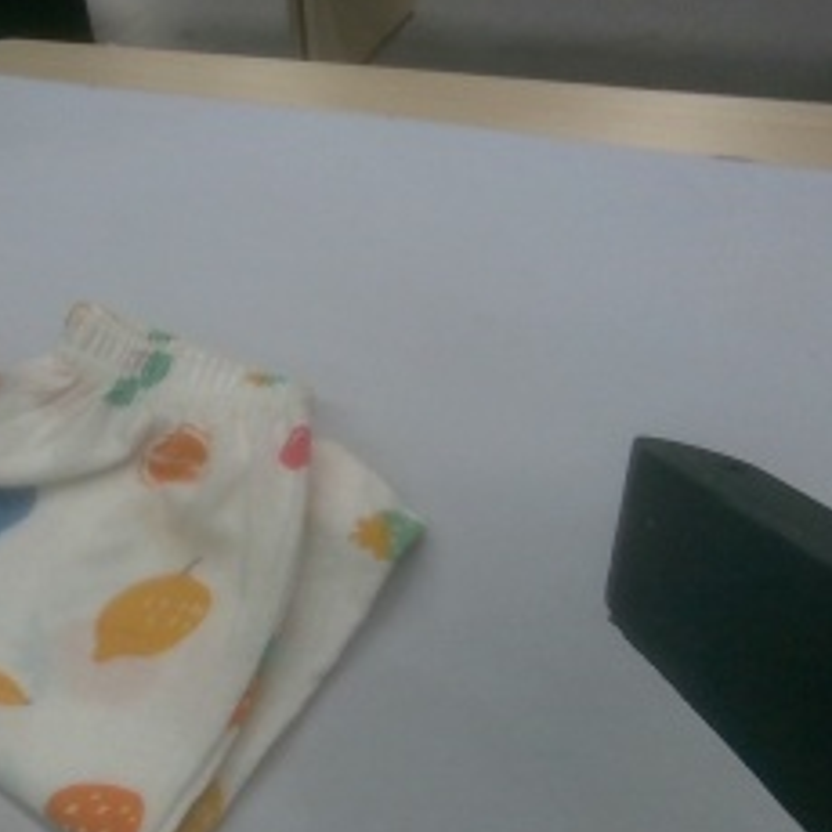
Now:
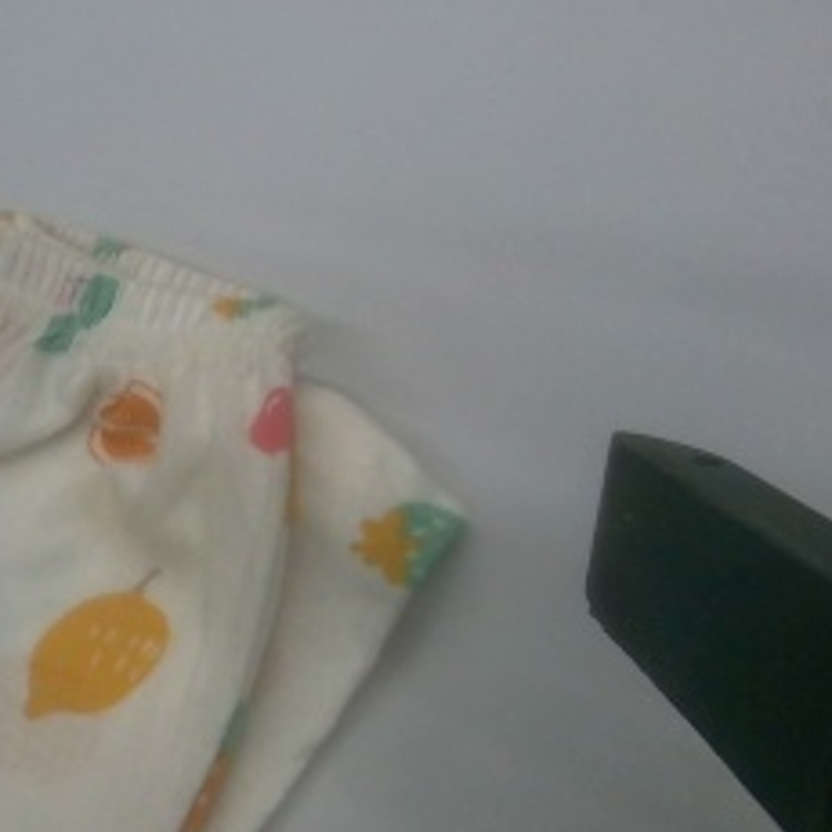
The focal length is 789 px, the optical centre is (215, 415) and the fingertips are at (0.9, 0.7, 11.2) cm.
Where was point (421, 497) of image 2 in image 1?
[396, 508]
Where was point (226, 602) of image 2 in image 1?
[258, 576]
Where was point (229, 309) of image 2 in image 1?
[258, 380]
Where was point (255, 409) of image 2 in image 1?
[282, 441]
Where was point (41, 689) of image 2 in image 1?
[107, 641]
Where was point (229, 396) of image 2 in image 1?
[262, 434]
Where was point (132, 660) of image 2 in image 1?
[181, 618]
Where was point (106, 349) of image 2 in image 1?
[162, 403]
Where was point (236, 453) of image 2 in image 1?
[269, 471]
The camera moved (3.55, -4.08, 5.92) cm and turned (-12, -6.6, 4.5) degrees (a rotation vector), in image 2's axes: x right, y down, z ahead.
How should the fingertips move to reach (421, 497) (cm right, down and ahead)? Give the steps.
Same point in image 1: (396, 508)
Lens distortion: small
With the camera's turn undone = (396, 508) rotated by (12, 6.6, -4.5) degrees = (495, 324)
Disparity in y = 324 - 497 = -173 px
Pixels from centre = 324 - 415 = -91 px
Depth = (focal length · move down - pixels from centre · move ahead) / disparity = (789 · (-4.08) - (-91) · 5.92) / (-173) = (-3219.12 - (-538.72)) / (-173) = -2680.4 / (-173) = 15.5 cm
Right of the camera = (x - centre x) · depth / focal length = (421 - 215) · 15.5 / 789 = 4.0 cm
Down from the camera = (y - centre y) · depth / focal length = (497 - 415) · 15.5 / 789 = 1.6 cm
Offset = (right, down, depth) - fingertips = (4.0, 1.6, 15.5) - (0.9, 0.7, 11.2) = (3.1, 0.9, 4.3) cm
Would the fingertips close on that exact spot? no
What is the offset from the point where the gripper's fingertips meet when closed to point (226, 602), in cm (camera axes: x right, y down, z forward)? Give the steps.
Same point in image 1: (258, 576)
Lens distortion: small
With the camera's turn undone = (258, 576) rotated by (12, 6.6, -4.5) degrees = (355, 402)
Disparity in y = 402 - 602 = -200 px
Pixels from centre = 402 - 415 = -13 px
Depth = (focal length · move down - pixels from centre · move ahead) / disparity = (789 · (-4.08) - (-13) · 5.92) / (-200) = (-3219.12 - (-76.96)) / (-200) = -3142.16 / (-200) = 15.7 cm
Right of the camera = (x - centre x) · depth / focal length = (226 - 215) · 15.7 / 789 = 0.2 cm
Down from the camera = (y - centre y) · depth / focal length = (602 - 415) · 15.7 / 789 = 3.7 cm
Offset = (right, down, depth) - fingertips = (0.2, 3.7, 15.7) - (0.9, 0.7, 11.2) = (-0.7, 3.0, 4.5) cm
Would the fingertips close on that exact spot? no
